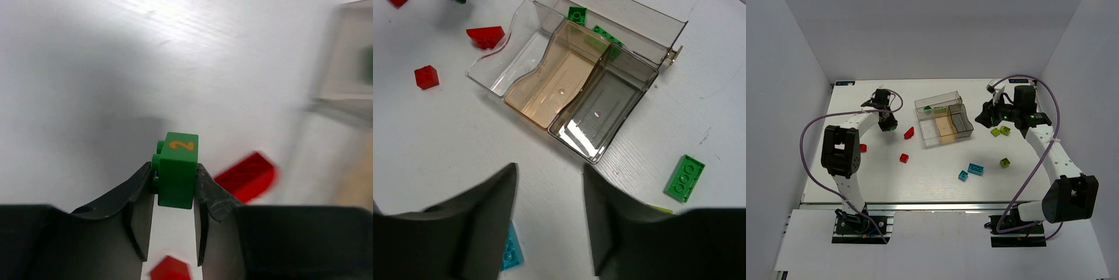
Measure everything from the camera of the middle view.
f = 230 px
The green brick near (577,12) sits 0.342 m from the gripper's fingertips.
